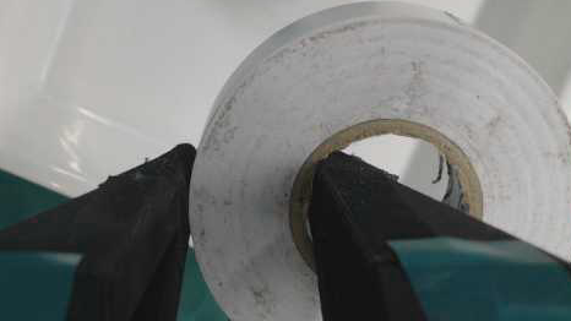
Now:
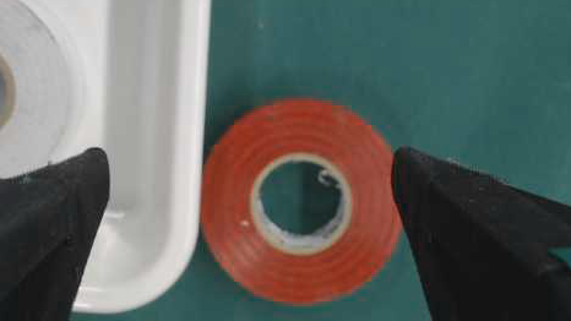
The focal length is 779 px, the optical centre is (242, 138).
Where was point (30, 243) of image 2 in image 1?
on the gripper
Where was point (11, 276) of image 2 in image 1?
on the gripper
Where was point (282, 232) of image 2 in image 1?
hidden
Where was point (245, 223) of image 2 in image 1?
hidden
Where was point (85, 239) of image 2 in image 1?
on the gripper
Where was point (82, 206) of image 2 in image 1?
on the gripper
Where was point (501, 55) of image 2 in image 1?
out of view
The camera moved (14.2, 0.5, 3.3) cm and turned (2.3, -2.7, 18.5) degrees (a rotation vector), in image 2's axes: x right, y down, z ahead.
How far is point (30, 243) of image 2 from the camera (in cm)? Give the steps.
Same point in image 1: it moves with the camera, so can't triangulate
Depth by eye ≈ 11.9 cm
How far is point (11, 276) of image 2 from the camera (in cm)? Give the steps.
Same point in image 1: it moves with the camera, so can't triangulate
Depth by eye ≈ 11.3 cm
